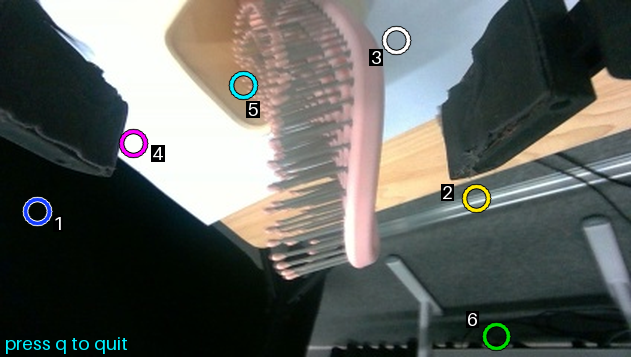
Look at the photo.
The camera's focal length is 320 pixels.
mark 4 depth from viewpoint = 16.2 inches
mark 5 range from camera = 8.3 inches
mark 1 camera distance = 30.2 inches
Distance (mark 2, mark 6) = 41.2 inches
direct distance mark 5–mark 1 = 33.3 inches
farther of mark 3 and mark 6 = Mark 6
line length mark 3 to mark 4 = 13.6 inches
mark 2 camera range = 44.4 inches
